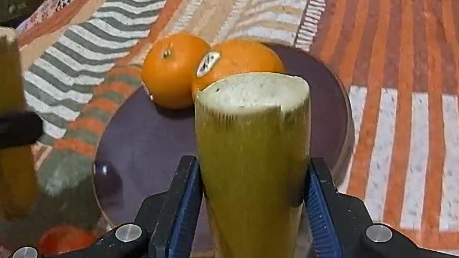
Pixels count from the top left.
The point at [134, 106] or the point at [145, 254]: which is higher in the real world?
point at [145, 254]
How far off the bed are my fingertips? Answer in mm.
75
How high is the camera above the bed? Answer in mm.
187
